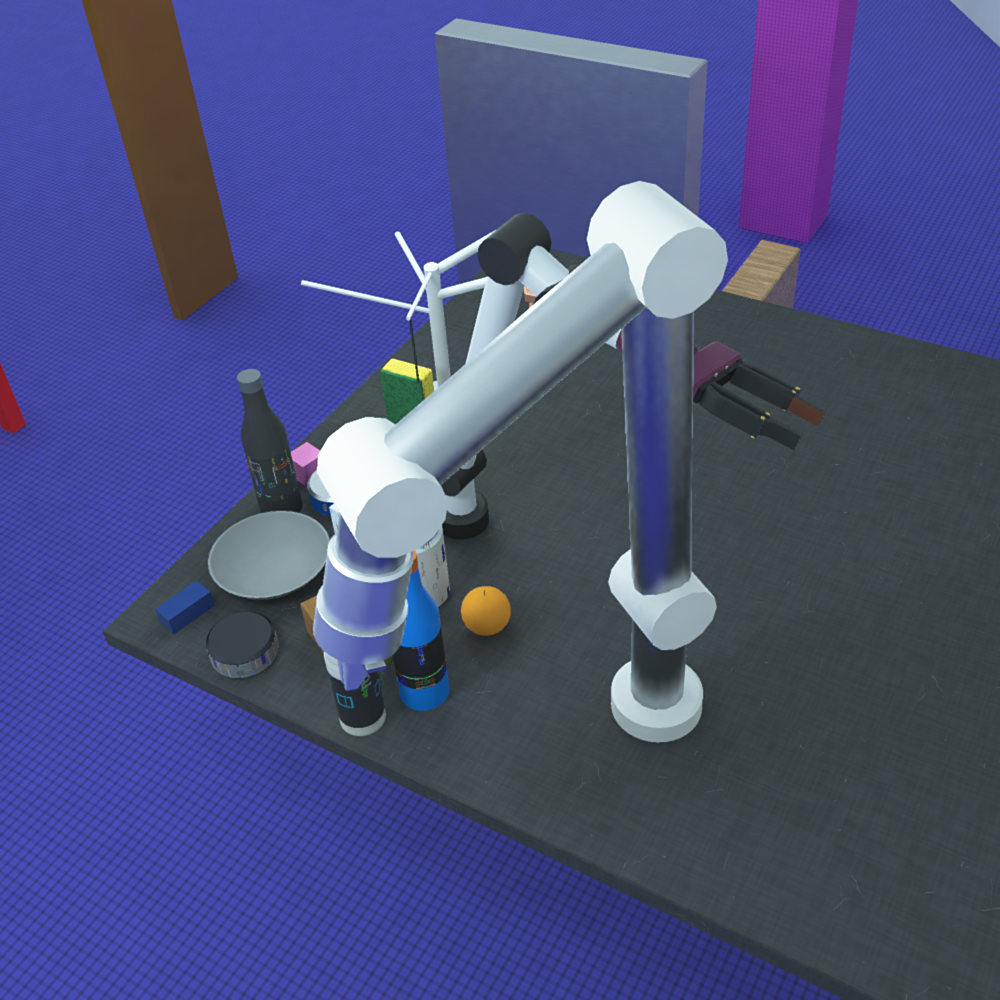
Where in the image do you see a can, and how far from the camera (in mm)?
[242,645], 1453 mm

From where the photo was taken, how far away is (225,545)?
1.597 metres

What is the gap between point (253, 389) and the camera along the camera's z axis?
1527 millimetres

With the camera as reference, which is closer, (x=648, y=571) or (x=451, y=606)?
(x=648, y=571)

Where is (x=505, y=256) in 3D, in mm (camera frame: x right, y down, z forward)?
(6, -255, 1247)

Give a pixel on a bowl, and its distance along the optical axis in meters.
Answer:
[269,555], 1.610 meters

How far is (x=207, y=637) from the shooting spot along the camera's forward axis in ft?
4.820

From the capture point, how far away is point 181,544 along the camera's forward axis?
104.05 inches

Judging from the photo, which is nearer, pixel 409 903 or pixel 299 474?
pixel 299 474

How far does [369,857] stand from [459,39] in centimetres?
185.9

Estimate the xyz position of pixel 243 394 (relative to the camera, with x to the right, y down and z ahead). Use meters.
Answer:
(-0.331, -0.136, 1.536)

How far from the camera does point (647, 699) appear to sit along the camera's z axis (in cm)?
133.9

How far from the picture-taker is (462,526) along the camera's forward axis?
1.594 meters

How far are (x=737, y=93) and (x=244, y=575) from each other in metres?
3.211

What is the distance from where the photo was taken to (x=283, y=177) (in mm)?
3897

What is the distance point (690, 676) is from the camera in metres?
1.378

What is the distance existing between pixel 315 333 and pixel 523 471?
1.653 meters

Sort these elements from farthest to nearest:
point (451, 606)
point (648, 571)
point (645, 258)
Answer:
point (451, 606), point (648, 571), point (645, 258)

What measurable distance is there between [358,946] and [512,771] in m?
0.760
